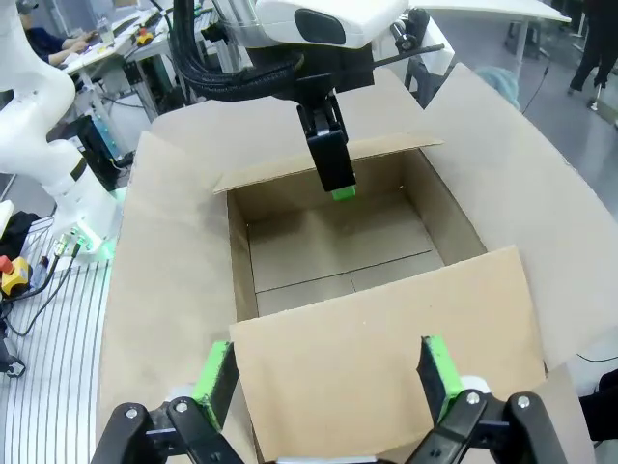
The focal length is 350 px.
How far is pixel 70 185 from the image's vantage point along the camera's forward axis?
1.910 ft

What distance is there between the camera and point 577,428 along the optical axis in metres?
0.27

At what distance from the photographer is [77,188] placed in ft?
1.97

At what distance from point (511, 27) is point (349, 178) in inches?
149.08

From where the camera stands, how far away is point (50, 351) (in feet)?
1.83

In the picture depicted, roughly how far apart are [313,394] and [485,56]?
131.36 inches

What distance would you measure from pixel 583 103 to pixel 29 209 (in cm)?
432.4

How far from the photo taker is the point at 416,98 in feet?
5.62

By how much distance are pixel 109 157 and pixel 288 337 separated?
204.3 centimetres

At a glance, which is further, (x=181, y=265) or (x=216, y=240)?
(x=216, y=240)

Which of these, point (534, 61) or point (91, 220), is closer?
point (91, 220)

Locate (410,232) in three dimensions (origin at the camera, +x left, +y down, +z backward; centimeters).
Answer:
(-13.9, -1.2, -46.5)

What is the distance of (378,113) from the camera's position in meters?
0.65

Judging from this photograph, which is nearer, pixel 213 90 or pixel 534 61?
pixel 213 90

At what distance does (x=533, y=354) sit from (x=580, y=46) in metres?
4.70

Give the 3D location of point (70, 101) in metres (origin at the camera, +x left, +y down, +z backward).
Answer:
(0.491, -0.286, -0.559)

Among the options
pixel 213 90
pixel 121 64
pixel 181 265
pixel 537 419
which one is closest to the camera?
pixel 537 419

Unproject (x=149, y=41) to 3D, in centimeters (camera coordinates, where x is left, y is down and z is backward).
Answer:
(87.7, -109.3, -154.8)

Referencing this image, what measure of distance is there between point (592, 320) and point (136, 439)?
0.30m

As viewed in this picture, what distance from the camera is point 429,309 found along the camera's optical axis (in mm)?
247

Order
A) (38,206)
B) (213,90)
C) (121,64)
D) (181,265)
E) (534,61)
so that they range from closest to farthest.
1. (213,90)
2. (181,265)
3. (121,64)
4. (38,206)
5. (534,61)

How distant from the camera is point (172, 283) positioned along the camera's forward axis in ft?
0.89

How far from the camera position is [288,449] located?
225mm
